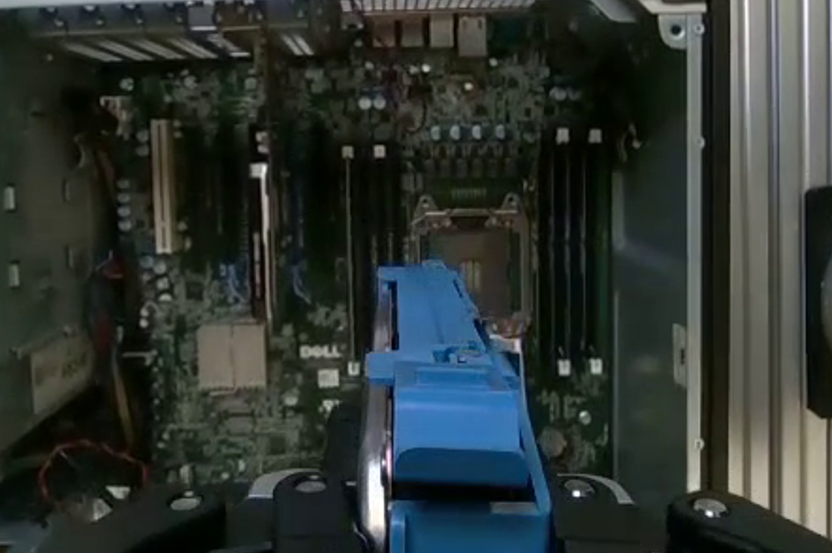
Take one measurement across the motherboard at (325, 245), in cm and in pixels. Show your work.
Actual size: about 32.5 cm
Endpoints: (118, 251), (609, 238)
Size in the image = sqrt((609 - 118)^2 + (251 - 238)^2) = 491 px
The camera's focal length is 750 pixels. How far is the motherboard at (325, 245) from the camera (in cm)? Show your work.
Depth = focal length * actual size / size in the image = 750 * 32.5 / 491 = 49.6 cm
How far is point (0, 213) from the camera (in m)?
0.364
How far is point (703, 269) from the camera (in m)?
0.362
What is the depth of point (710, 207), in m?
0.352
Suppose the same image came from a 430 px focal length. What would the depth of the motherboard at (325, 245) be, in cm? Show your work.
Depth = focal length * actual size / size in the image = 430 * 32.5 / 491 = 28.5 cm
